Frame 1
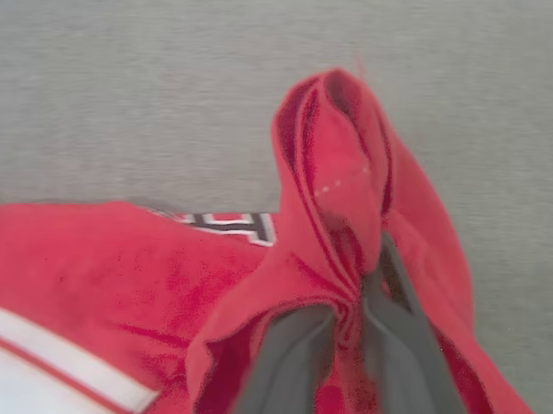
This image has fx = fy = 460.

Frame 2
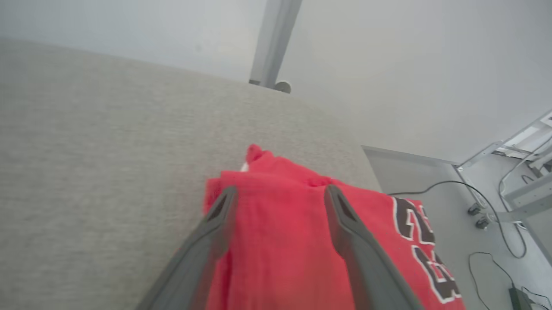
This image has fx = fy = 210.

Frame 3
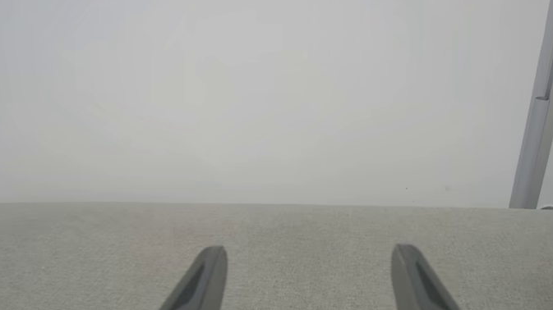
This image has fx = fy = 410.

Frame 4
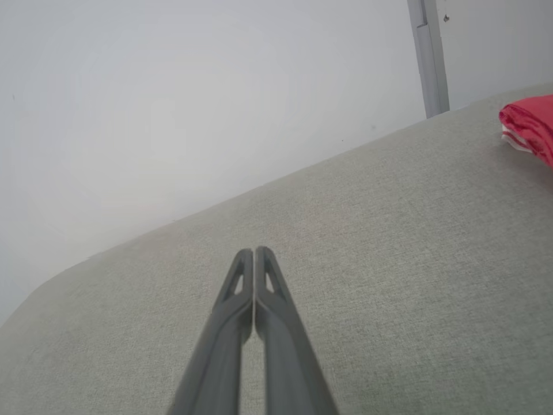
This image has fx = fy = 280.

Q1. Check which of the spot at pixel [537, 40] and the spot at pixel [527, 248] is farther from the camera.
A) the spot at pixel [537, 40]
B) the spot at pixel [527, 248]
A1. A) the spot at pixel [537, 40]

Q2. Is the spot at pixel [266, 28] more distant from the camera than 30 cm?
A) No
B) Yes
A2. B) Yes

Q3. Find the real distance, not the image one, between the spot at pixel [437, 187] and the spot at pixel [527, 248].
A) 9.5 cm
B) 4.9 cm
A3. A) 9.5 cm

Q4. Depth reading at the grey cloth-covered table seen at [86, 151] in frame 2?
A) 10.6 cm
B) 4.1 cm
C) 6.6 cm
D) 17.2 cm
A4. D) 17.2 cm

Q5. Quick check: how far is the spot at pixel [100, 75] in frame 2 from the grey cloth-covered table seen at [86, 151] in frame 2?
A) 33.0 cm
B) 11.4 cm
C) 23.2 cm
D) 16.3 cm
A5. B) 11.4 cm

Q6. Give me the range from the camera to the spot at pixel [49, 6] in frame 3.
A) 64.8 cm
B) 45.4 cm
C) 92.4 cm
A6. A) 64.8 cm

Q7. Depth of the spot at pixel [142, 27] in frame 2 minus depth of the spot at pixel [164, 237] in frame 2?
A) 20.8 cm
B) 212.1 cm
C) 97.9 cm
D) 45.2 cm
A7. A) 20.8 cm

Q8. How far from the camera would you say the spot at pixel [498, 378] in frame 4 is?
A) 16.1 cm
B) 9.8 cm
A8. A) 16.1 cm

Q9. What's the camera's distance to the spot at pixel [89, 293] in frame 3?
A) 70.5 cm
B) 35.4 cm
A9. B) 35.4 cm

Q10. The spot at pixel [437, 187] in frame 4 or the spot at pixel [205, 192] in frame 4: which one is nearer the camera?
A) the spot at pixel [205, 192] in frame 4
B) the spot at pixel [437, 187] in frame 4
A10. B) the spot at pixel [437, 187] in frame 4

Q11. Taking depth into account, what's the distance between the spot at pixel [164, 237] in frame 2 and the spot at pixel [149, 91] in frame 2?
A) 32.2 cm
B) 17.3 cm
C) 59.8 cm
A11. B) 17.3 cm

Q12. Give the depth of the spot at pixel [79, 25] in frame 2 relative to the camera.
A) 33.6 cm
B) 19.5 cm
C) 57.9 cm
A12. A) 33.6 cm

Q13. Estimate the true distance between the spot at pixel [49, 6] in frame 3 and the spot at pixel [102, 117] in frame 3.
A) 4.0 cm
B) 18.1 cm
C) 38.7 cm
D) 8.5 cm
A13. B) 18.1 cm

